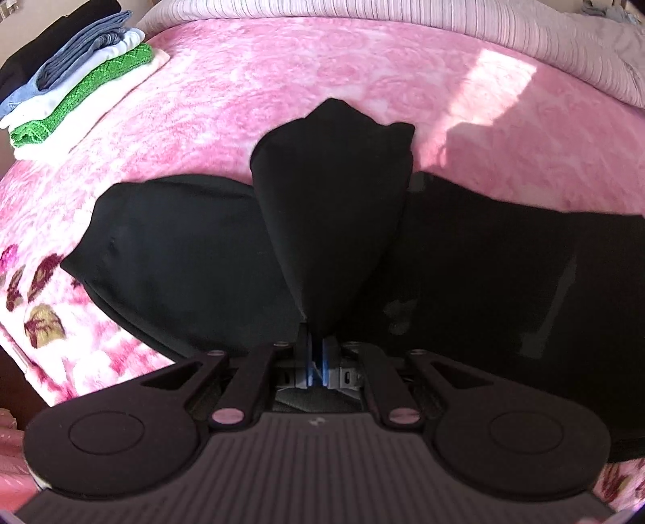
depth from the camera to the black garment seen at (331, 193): 22 centimeters
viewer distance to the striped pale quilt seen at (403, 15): 48 centimeters
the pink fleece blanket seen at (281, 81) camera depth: 37 centimeters
